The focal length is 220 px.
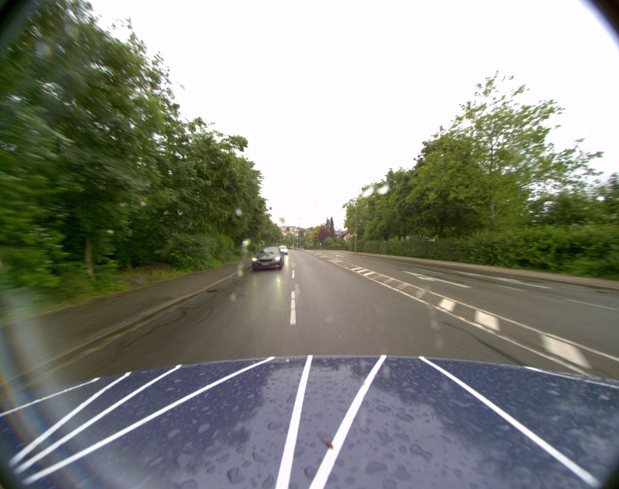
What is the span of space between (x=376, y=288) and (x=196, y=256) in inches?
382

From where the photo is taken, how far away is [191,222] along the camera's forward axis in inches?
491

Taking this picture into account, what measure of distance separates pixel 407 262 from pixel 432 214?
4.71m

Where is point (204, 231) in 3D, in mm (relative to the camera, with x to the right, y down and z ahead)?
(-7685, -1150, 15778)

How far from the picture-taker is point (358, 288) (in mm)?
8106

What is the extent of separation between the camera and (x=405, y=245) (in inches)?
992

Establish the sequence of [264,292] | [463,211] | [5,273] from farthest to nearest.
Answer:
1. [463,211]
2. [264,292]
3. [5,273]

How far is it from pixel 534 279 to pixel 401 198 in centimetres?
1385

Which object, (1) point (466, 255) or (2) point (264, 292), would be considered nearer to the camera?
(2) point (264, 292)

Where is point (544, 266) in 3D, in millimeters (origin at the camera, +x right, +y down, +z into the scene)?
(11949, 996, 11091)

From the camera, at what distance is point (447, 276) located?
37.4 ft

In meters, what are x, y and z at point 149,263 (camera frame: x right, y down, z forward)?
(-8.64, 0.91, 11.65)

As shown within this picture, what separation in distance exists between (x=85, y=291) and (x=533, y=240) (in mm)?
18879

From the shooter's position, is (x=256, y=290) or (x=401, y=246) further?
(x=401, y=246)

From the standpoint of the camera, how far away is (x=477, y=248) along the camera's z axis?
15079 millimetres

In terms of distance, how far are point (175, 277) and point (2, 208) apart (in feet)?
23.2

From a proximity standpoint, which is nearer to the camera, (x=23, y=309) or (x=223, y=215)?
(x=23, y=309)

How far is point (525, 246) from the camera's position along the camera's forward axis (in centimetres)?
1193

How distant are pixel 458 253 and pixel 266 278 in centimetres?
1522

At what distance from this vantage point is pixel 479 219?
67.4ft

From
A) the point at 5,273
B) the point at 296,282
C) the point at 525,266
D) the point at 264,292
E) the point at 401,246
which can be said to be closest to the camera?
the point at 5,273

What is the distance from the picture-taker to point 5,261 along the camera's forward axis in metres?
4.06

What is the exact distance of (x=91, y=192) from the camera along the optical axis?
5.77 meters
